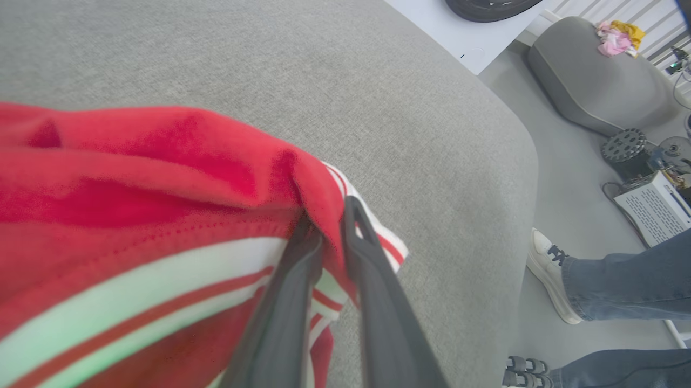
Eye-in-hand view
[request] For the spot at (99, 101) and the spot at (515, 209), whose distance to the camera is larger?
a) the spot at (99, 101) b) the spot at (515, 209)
[reply] b)
[request] Which one is more distant from the lens: the spot at (417, 85) or the spot at (495, 239)?
a) the spot at (495, 239) b) the spot at (417, 85)
[reply] b)
[request] Which of these two is further from the camera: the spot at (333, 73), the spot at (144, 93)?
a) the spot at (333, 73) b) the spot at (144, 93)
[reply] a)
